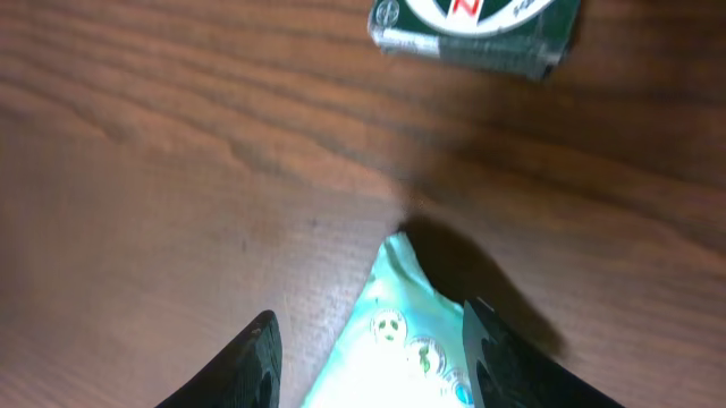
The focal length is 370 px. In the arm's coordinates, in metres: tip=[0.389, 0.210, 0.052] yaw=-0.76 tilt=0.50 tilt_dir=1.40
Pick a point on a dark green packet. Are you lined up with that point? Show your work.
Dark green packet: at (505, 35)
Going straight down, the gripper lands at: (389, 300)
Error right in the image ≈ 0.037 m
Error up in the image ≈ 0.086 m
Image right, in the arm's axes = (cos(yaw), sin(yaw)) = (cos(-0.76), sin(-0.76)) = (0.725, -0.689)
Image up, in the arm's axes = (-sin(yaw), cos(yaw)) = (0.689, 0.725)
Move = error right × image right + error up × image up = 0.037 × (0.725, -0.689) + 0.086 × (0.689, 0.725) = (0.086, 0.037) m
Goal = tip + move = (0.389, 0.210) + (0.086, 0.037) = (0.475, 0.247) m
Distance to move = √(0.086² + 0.037²) = 0.094 m
Lined up (within 0.02 m)? 0.094 ≥ 0.02, so no
